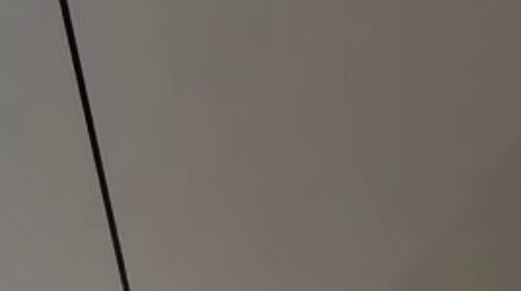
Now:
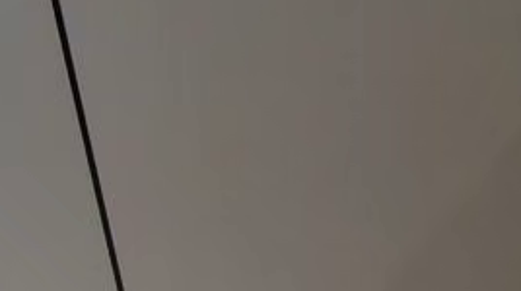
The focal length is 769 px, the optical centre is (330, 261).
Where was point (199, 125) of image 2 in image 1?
[205, 125]
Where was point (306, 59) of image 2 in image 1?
[312, 59]
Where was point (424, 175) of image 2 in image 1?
[430, 176]
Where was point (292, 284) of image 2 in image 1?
[297, 284]
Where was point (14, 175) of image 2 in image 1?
[20, 174]
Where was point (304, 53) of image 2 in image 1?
[310, 53]
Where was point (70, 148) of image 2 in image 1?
[76, 147]
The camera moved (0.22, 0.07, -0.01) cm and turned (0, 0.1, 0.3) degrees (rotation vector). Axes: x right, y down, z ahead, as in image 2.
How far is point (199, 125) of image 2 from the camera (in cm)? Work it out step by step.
In image 1: (205, 125)
Lens distortion: small
Without the rotation = (205, 125) rotated by (0, -0.1, -0.3) degrees = (203, 126)
Shift in x = 203 − 199 = 4 px, too small to triangulate
Depth by eye ≈ 47.2 cm
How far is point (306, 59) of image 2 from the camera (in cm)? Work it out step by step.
In image 1: (312, 59)
Lens distortion: small
Without the rotation = (312, 59) rotated by (0, -0.1, -0.3) degrees = (310, 59)
Shift in x = 310 − 306 = 4 px, too small to triangulate
Depth by eye ≈ 45.7 cm
